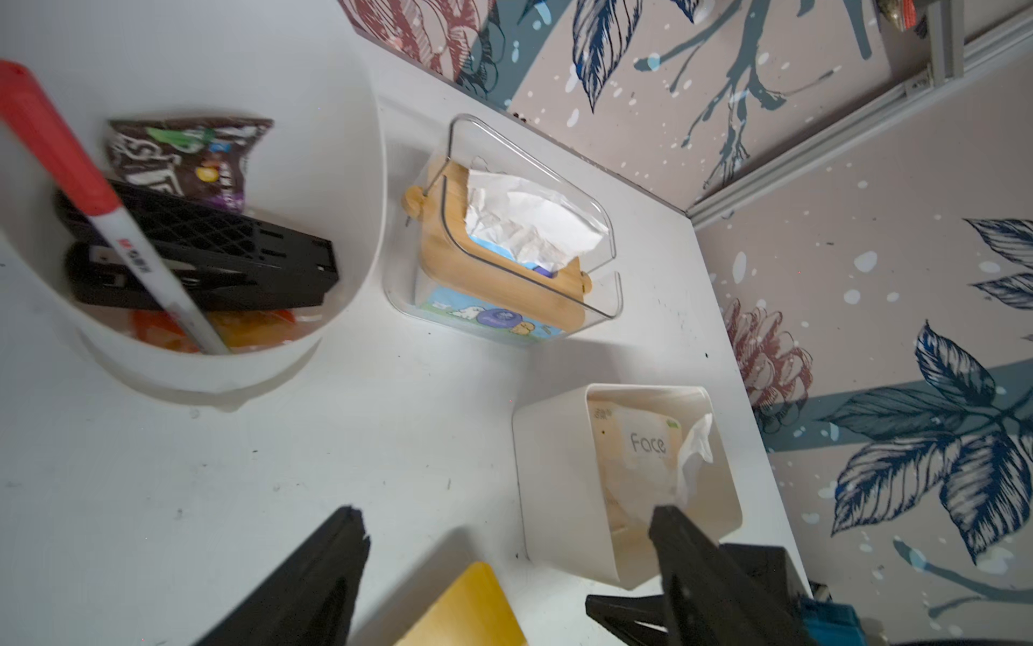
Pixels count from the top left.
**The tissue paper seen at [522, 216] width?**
It's about 62 millimetres across.

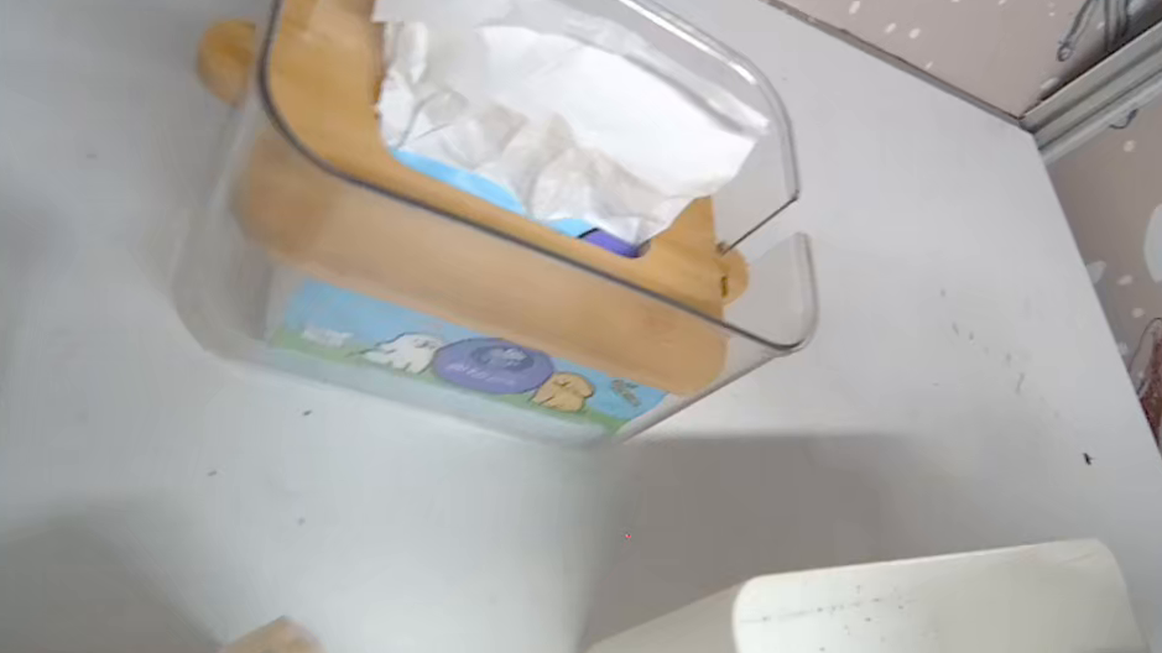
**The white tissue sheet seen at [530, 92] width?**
It's about 58 millimetres across.

